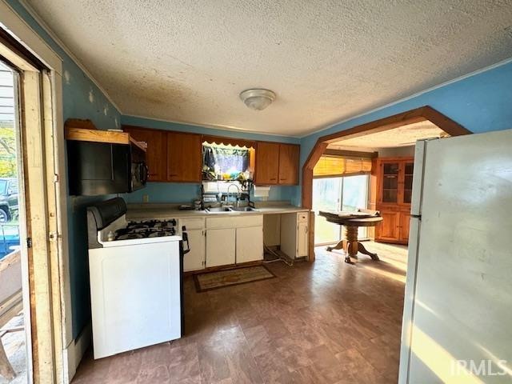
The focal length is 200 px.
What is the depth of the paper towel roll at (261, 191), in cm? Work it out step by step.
Edges: (253, 192), (269, 192)
True size ≈ 29.5 cm
Size in pixels = 269 − 253 = 16 px
Distance = focal length × true size / size in pixels = 200 × 29.5 / 16 = 368.8 cm
